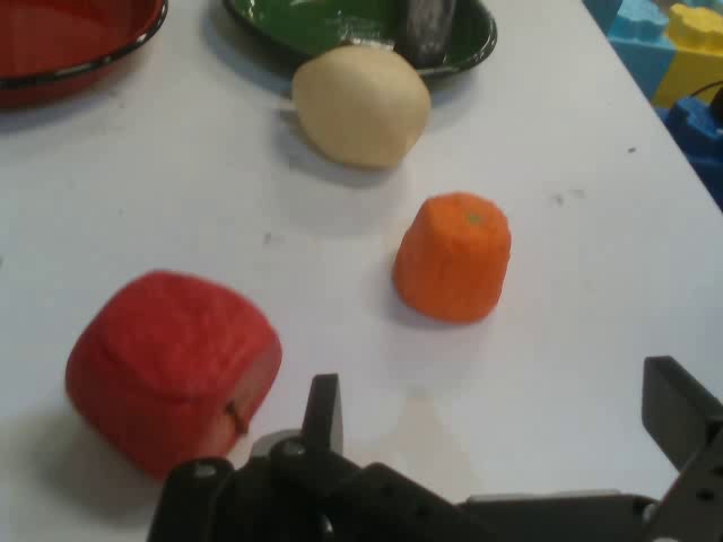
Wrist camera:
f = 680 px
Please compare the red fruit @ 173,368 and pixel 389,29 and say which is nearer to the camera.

the red fruit @ 173,368

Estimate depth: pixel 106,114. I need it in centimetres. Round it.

43 cm

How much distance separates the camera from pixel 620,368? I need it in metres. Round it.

0.36 m

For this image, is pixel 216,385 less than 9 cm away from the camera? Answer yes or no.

no

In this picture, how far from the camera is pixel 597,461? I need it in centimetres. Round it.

32 cm

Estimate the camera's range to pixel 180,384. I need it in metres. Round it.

0.23 m

